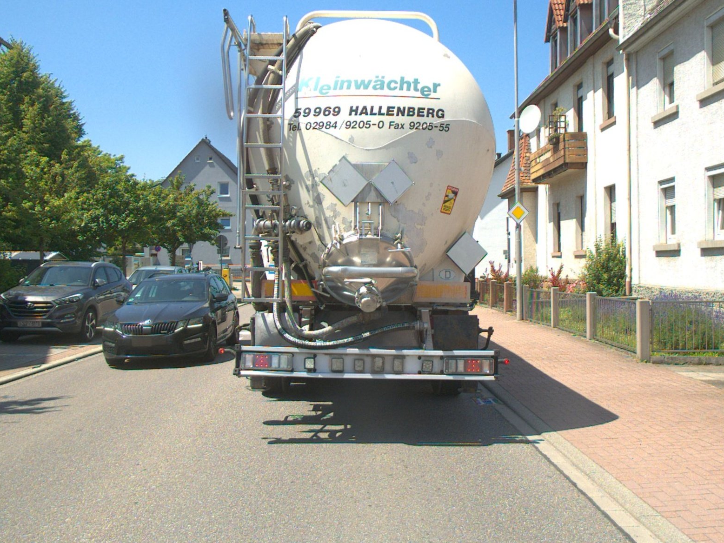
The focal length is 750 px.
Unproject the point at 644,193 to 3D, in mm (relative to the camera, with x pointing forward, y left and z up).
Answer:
(18903, -7153, 1887)

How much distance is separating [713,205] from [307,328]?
38.6ft

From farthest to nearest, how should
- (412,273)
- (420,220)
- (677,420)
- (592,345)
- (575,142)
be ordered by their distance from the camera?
(575,142), (592,345), (677,420), (420,220), (412,273)

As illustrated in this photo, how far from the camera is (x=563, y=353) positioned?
12174 millimetres

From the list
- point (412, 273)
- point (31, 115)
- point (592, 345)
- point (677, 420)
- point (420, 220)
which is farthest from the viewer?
point (31, 115)

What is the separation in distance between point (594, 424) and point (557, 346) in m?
6.14

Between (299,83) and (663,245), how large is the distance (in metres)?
13.4

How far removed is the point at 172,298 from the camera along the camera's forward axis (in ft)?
48.5

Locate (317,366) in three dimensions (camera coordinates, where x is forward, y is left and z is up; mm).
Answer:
(6428, 379, -776)

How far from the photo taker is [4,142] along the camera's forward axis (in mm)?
38573

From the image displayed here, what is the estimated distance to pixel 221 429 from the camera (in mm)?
7130

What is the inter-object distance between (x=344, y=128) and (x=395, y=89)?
1.80 ft

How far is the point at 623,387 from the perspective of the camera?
9262 mm

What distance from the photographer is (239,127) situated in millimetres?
6800

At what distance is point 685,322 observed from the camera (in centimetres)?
1249

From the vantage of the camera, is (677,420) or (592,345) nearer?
(677,420)

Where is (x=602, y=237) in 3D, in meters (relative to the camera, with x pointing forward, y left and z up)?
(22.06, -7.09, 0.96)

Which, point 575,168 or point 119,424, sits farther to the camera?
point 575,168

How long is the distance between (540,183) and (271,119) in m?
22.2

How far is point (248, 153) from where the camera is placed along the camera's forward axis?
688 cm

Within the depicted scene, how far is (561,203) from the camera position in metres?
26.3

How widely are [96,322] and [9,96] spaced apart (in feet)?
101
